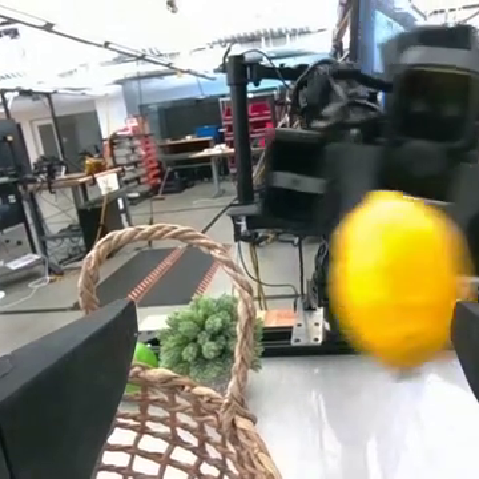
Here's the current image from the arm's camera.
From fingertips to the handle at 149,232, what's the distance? 0.197 metres.
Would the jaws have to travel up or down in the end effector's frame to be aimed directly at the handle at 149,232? Down.
